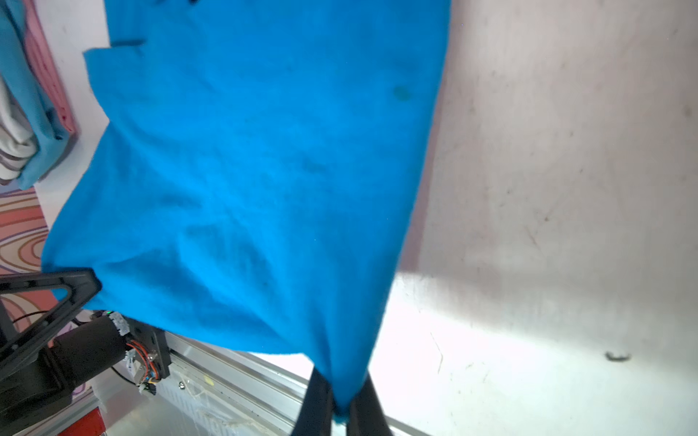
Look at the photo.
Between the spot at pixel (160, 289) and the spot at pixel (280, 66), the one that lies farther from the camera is the spot at pixel (160, 289).
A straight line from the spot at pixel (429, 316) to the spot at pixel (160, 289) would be 0.16 meters long.
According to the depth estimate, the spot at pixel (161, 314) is 0.15 meters from the camera.
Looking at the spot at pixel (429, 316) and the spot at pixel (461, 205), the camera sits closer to the spot at pixel (461, 205).
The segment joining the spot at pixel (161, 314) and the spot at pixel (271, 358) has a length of 0.09 meters.
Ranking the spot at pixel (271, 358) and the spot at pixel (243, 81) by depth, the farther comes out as the spot at pixel (271, 358).
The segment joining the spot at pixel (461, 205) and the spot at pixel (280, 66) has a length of 0.10 meters.
